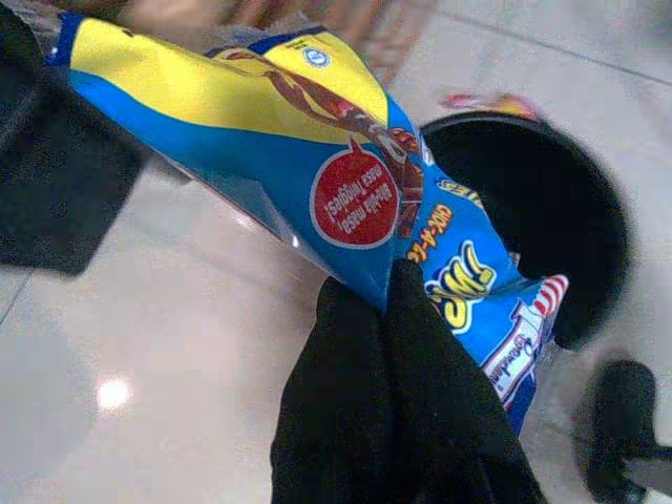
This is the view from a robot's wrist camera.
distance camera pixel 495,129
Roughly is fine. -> 44 centimeters
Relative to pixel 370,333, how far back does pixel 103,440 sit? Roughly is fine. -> 60 centimeters
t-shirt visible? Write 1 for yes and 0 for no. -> 0
